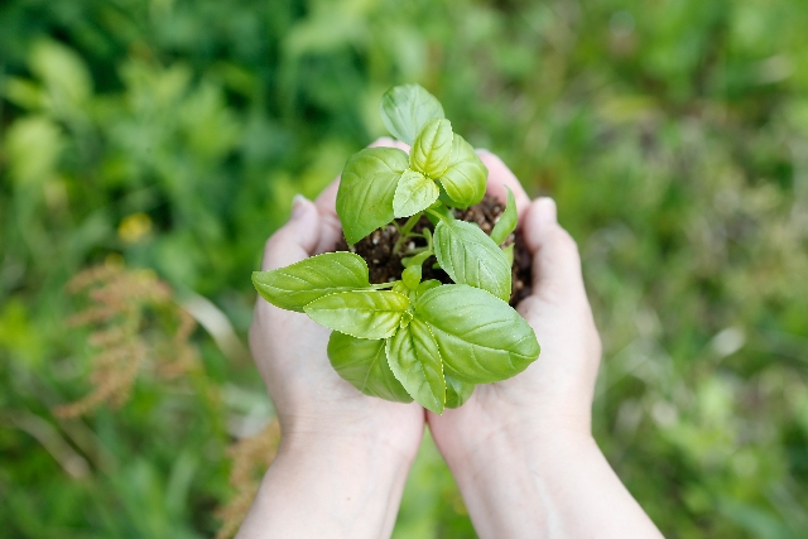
Looking through the camera, the green leaf located at (477, 333) is about 42.0 centimeters away.
Relative to the camera, point (395, 427) is deeper than point (480, 288) by 10.1 centimeters.
Ranking point (548, 268) and the young basil plant located at (412, 307) by depth, the farther comes out as point (548, 268).
From the lens, point (534, 427) is about 52.0 centimeters away.
Measured point to point, point (548, 268) and the green leaf located at (477, 333) are 12.2 centimeters apart.
